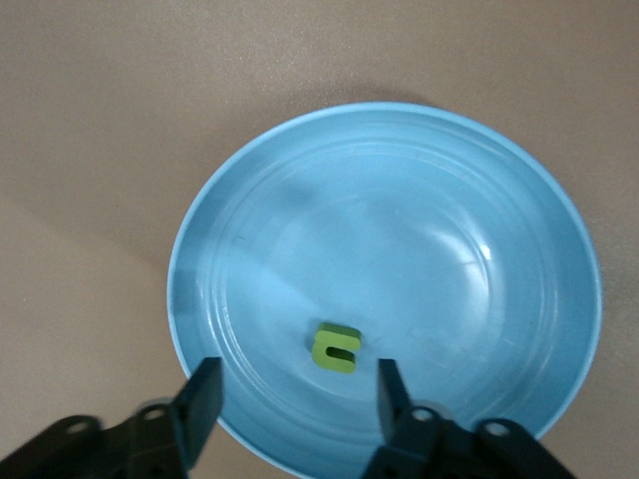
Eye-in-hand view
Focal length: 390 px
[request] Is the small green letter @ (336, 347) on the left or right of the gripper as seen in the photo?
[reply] right
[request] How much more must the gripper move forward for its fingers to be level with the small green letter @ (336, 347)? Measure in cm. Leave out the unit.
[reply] 3.9
